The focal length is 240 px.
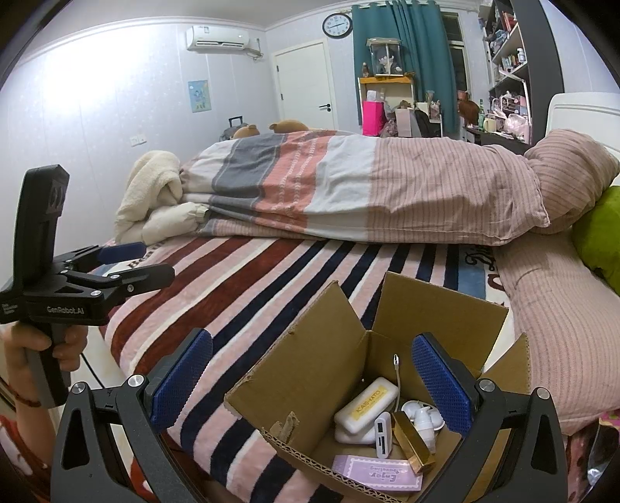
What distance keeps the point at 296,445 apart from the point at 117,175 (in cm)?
244.7

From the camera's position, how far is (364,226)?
0.547 metres

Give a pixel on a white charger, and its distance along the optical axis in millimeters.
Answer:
(383,430), 200 millimeters

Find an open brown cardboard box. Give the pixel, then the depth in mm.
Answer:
(310, 372), 187 mm

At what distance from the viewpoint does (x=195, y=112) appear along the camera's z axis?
79.72 inches

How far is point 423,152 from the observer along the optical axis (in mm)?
515

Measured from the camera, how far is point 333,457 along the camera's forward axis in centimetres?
20.5

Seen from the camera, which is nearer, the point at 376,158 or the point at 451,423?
the point at 451,423

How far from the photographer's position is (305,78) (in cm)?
255.4

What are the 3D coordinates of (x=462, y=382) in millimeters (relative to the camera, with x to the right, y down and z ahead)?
(54, 42, 64)

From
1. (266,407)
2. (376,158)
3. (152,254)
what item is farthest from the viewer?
(152,254)

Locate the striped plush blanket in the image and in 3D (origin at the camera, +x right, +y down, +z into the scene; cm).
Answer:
(240, 279), at (-15.5, 3.4, 52.7)

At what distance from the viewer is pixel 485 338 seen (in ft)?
0.556

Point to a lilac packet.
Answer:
(377, 472)

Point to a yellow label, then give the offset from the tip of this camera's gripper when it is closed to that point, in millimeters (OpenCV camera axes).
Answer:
[365, 404], offset (62, 121, 99)

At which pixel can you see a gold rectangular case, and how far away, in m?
(412, 443), 0.178 m

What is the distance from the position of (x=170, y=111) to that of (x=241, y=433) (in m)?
2.727

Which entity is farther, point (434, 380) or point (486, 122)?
point (486, 122)

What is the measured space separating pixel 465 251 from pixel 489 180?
0.201 meters

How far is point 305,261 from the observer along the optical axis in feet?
1.861

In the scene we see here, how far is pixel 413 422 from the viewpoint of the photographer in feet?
0.710

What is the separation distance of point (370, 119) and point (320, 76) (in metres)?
1.073

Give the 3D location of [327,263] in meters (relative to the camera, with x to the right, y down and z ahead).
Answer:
(0.042, -0.001, 0.551)
